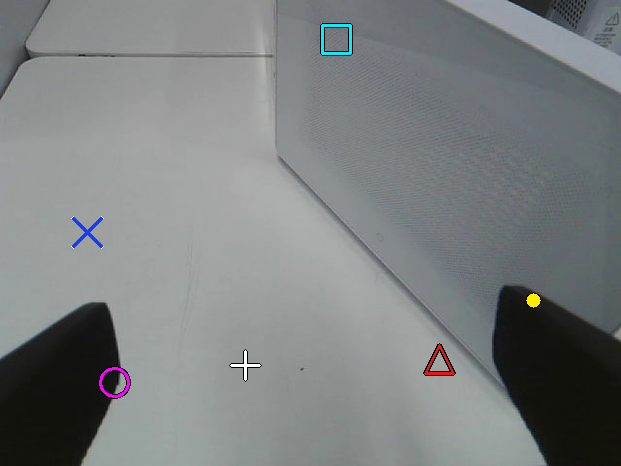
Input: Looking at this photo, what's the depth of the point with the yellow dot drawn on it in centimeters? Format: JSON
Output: {"estimate_cm": 10.9}
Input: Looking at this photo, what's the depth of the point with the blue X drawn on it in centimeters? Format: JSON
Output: {"estimate_cm": 46.1}
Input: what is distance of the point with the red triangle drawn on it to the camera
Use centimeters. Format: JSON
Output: {"estimate_cm": 39.2}
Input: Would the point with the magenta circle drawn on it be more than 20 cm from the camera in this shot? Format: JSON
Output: {"estimate": false}
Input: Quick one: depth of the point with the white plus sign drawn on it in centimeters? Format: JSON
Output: {"estimate_cm": 38.1}
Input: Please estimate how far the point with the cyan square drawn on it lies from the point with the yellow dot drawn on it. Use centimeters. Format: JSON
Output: {"estimate_cm": 29.7}
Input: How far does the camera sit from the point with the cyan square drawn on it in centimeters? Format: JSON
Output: {"estimate_cm": 36.3}
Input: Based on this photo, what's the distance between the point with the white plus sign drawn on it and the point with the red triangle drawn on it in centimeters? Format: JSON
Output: {"estimate_cm": 15.7}
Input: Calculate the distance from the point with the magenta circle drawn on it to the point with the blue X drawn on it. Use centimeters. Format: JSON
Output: {"estimate_cm": 37.9}
